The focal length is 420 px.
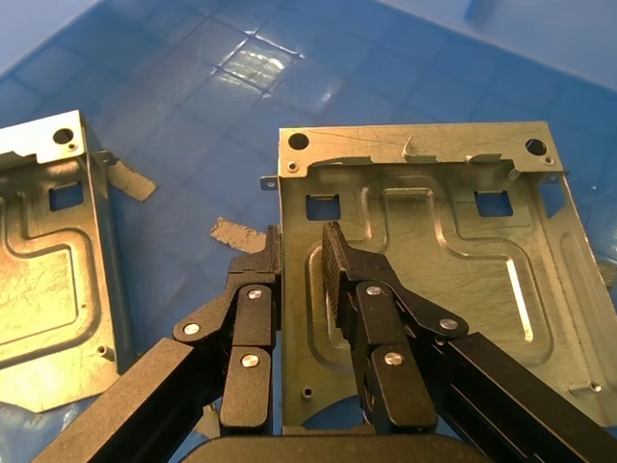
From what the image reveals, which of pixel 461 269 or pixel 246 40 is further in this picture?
pixel 246 40

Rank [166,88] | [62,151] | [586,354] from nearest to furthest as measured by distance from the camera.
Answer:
1. [586,354]
2. [62,151]
3. [166,88]

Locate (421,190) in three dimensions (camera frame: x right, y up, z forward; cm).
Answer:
(5.3, 1.9, 20.2)

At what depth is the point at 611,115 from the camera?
0.928 ft

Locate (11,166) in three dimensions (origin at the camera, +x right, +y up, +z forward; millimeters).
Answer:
(-161, 35, 215)

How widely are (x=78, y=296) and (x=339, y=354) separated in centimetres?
12.7

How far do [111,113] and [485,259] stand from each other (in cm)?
23.7

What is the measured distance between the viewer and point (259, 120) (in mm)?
266

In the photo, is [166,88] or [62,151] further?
[166,88]

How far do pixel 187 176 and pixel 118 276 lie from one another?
0.233 ft

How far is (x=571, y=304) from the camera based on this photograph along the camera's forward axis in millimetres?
179

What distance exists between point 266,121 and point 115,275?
13.1 centimetres

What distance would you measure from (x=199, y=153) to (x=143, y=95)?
2.54 inches

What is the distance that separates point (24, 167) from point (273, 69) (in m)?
0.17

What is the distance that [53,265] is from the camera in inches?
7.85

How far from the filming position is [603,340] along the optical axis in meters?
0.17

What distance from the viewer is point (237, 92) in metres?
0.28

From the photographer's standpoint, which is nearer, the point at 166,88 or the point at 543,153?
the point at 543,153

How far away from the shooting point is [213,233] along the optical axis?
0.747 feet

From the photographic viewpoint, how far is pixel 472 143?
0.21 m

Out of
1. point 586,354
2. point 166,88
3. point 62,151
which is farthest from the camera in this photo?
point 166,88

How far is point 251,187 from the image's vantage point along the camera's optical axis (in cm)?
24.3

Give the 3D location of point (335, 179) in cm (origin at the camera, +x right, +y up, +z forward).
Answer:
(1.2, 2.4, 20.2)
